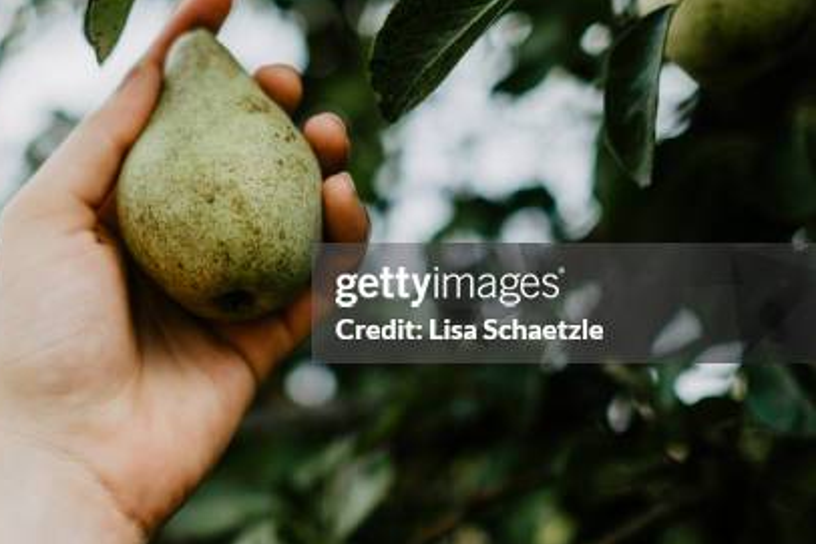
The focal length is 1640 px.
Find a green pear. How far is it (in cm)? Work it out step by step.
Position in the image: (220, 189)
Endpoints: (193, 31), (242, 318)
Span in the image = √((242 - 193)² + (318 - 31)²) = 291 px
Real span ≈ 9.1 cm
Distance = focal length × real span / span in the image = 1640 × 9.1 / 291 = 51.3 cm
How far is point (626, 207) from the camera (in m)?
0.68
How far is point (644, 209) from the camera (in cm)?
67.9
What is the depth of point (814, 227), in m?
0.64
